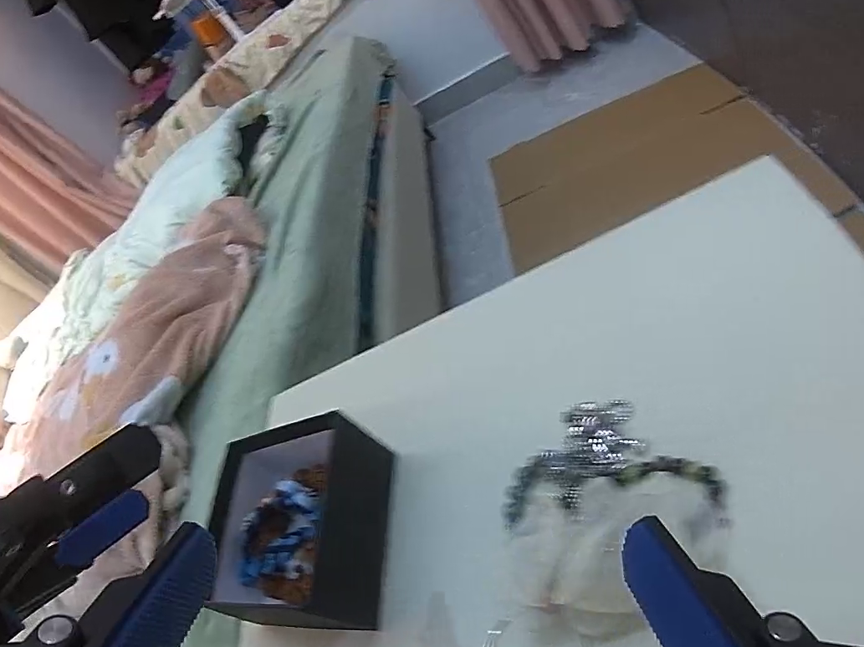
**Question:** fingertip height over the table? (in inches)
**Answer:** Roughly 5.1 inches

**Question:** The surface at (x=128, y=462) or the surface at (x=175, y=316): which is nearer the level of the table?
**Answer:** The surface at (x=175, y=316)

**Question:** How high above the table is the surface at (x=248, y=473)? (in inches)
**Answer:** Roughly 1.6 inches

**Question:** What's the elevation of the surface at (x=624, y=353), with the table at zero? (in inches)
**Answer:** Roughly 0.0 inches

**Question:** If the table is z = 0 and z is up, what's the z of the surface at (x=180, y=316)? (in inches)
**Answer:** Roughly 1.9 inches

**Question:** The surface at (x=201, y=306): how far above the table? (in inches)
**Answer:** Roughly 1.4 inches

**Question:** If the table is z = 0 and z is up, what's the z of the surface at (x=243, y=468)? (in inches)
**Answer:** Roughly 1.8 inches

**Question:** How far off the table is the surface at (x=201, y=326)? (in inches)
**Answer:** Roughly 1.1 inches

